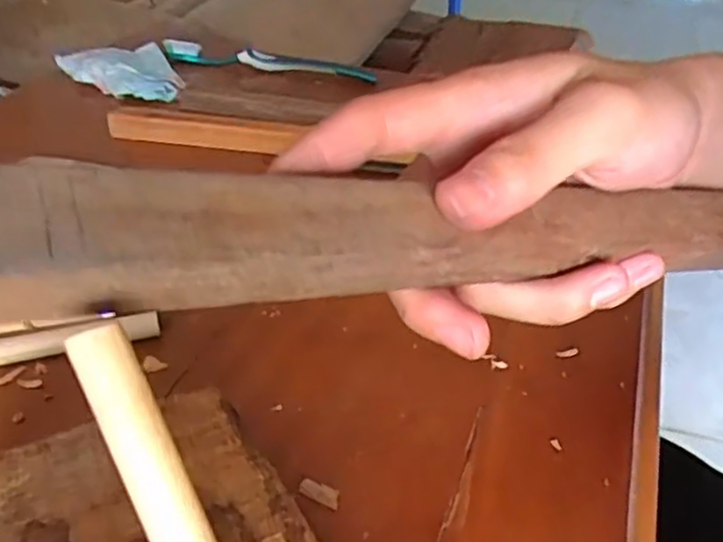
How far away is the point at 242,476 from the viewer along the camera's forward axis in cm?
23.4

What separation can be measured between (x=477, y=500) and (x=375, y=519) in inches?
1.59

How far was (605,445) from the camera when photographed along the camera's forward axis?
0.962 feet

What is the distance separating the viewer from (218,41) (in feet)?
3.692

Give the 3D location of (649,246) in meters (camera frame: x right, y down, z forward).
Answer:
(0.098, -0.009, 0.234)

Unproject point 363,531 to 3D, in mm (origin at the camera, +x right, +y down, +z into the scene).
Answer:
(1, 96, 261)

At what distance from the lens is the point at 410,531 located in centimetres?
26.2

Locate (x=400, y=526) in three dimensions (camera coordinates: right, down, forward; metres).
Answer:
(0.015, 0.096, 0.264)

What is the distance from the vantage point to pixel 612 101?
20.2cm

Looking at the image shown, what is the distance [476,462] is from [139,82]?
1.438 ft

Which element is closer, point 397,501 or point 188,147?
point 397,501

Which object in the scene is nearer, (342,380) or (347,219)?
(347,219)

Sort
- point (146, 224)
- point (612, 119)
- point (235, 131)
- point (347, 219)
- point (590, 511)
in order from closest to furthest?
point (146, 224) < point (347, 219) < point (612, 119) < point (590, 511) < point (235, 131)

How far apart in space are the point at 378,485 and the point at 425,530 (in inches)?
1.06

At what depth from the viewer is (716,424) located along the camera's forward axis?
1.238 metres

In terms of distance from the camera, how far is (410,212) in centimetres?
19.1

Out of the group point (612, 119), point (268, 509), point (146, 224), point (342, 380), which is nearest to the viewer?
point (146, 224)

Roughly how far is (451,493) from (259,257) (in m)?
0.154

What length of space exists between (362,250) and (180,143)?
370mm

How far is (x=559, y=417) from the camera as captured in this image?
1.010ft

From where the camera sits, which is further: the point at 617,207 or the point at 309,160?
the point at 617,207

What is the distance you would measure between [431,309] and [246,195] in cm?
6.6

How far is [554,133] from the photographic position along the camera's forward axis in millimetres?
199
